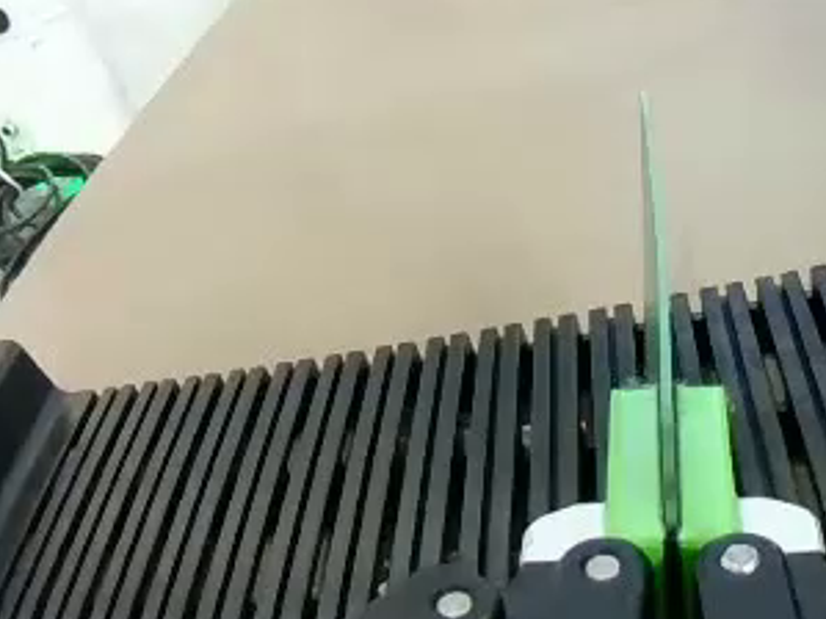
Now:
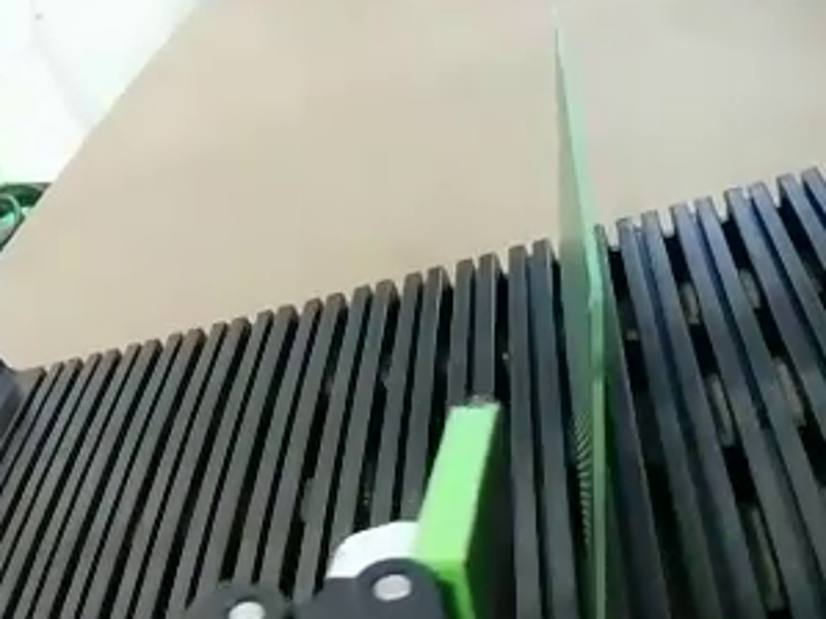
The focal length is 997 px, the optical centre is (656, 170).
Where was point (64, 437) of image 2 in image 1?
[121, 473]
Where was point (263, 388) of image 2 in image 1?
[335, 440]
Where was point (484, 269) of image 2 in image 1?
[564, 331]
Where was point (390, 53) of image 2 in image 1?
[450, 62]
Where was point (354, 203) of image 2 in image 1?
[417, 228]
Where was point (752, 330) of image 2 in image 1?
out of view
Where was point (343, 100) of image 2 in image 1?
[402, 111]
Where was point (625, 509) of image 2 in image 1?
hidden
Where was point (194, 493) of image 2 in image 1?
[264, 548]
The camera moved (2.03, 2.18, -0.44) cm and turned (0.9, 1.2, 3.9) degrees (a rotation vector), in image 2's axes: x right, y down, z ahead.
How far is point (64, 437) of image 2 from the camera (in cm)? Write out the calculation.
In image 1: (121, 473)
Lens distortion: too large to triangulate
Depth by eye ≈ 24.3 cm
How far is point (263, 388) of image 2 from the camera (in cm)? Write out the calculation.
In image 1: (335, 440)
Lens distortion: too large to triangulate
Depth by eye ≈ 24.5 cm
